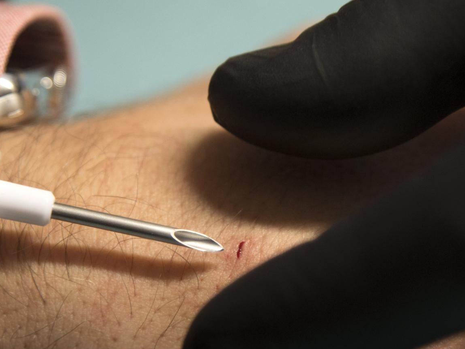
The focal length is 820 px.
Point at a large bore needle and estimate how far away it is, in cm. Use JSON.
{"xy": [134, 228], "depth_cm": 12.8}
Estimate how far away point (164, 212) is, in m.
0.15
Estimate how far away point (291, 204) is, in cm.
14.9
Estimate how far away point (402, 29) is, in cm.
12.6
